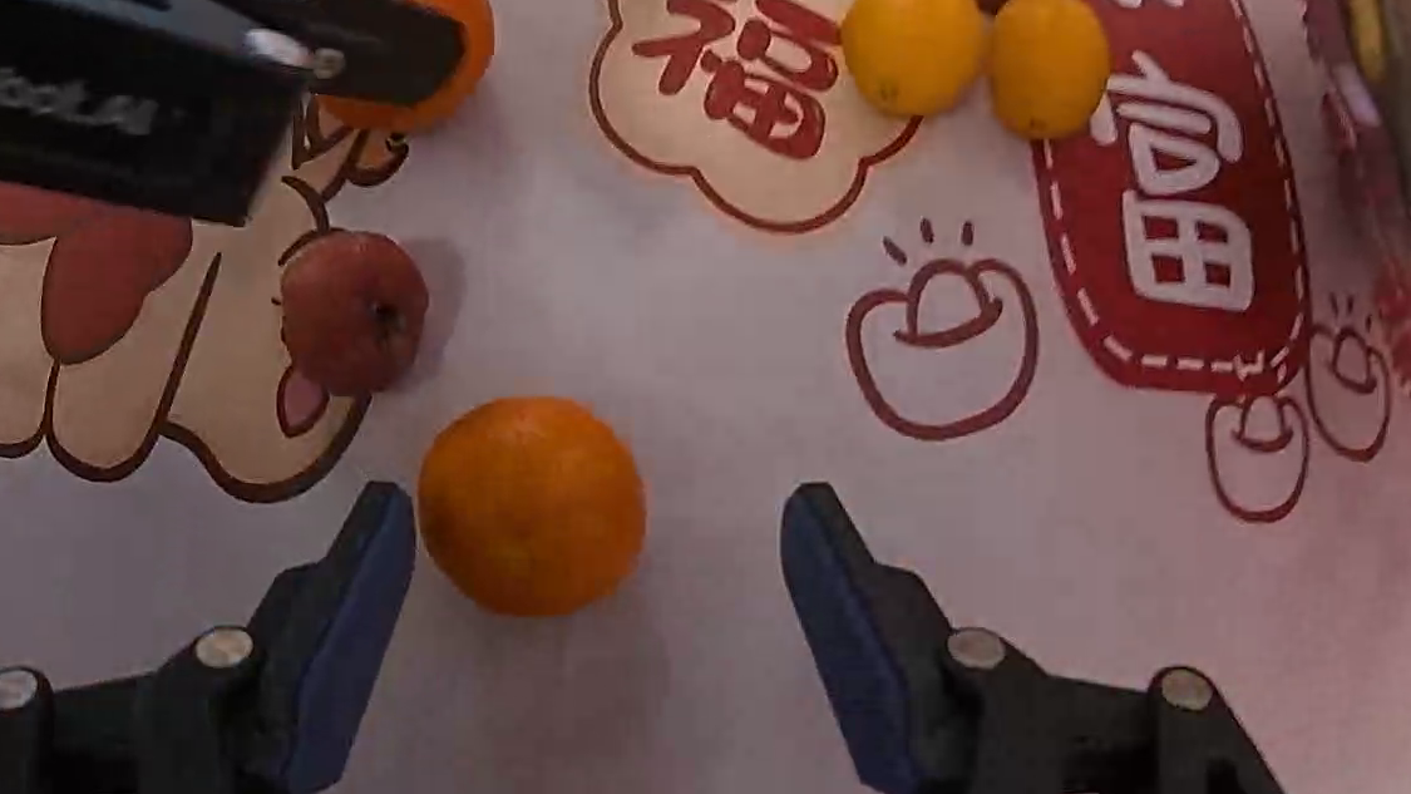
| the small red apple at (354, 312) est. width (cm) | 2.9 |
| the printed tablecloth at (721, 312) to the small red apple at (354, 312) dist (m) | 0.074 |
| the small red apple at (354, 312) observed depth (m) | 0.143 |
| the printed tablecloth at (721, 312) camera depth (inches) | 6.2 |
